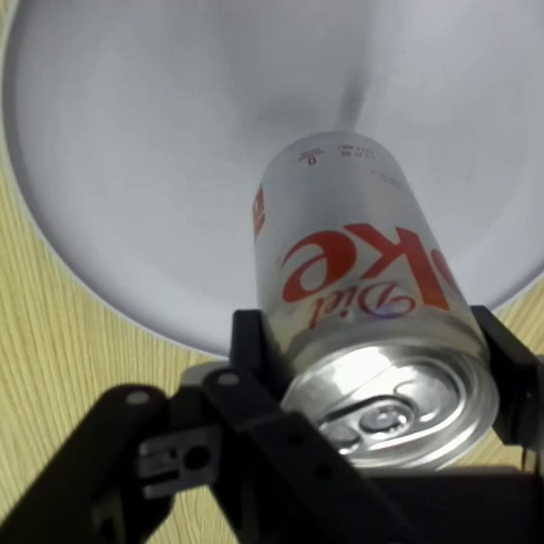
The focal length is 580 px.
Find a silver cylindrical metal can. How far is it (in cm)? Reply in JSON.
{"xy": [378, 333], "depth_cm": 12.6}
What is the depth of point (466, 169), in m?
0.26
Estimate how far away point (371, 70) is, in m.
0.23
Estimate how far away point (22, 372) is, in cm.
38.6
